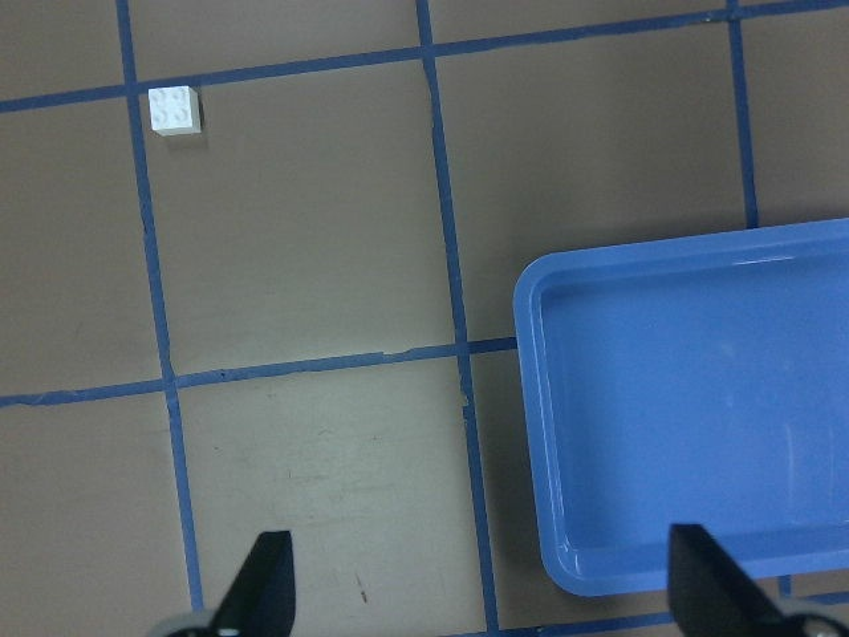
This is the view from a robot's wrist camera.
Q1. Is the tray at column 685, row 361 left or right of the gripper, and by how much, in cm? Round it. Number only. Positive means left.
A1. -19

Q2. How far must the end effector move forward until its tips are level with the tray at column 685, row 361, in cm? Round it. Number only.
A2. 34

